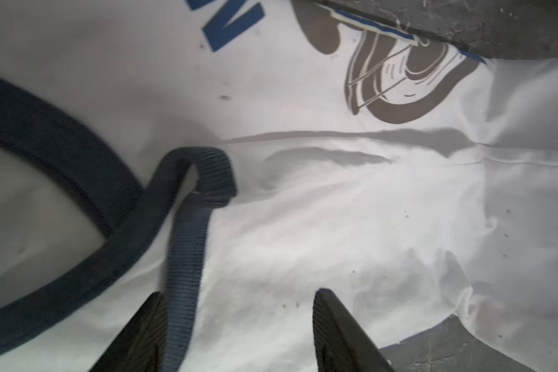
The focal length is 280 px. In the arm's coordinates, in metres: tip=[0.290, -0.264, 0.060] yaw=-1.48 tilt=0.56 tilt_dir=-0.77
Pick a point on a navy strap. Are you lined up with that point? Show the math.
Navy strap: at (188, 260)
Where the gripper would land: (207, 266)
Offset right in the picture ≈ -0.009 m
Offset up in the picture ≈ 0.006 m
Picture right, in the arm's axes = (cos(yaw), sin(yaw)) = (cos(-1.48), sin(-1.48)) = (0.091, -0.996)
Picture up, in the arm's axes = (-sin(yaw), cos(yaw)) = (0.996, 0.091)
Move = offset right * picture right + offset up * picture up = -0.009 * (0.091, -0.996) + 0.006 * (0.996, 0.091) = (0.005, 0.010) m
New position = tip + move = (0.290, -0.264) + (0.005, 0.010) = (0.295, -0.254) m
Distance to move = sqrt(0.005^2 + 0.010^2) = 0.011 m
Lined up (within 0.02 m)? 0.011 < 0.02, so yes
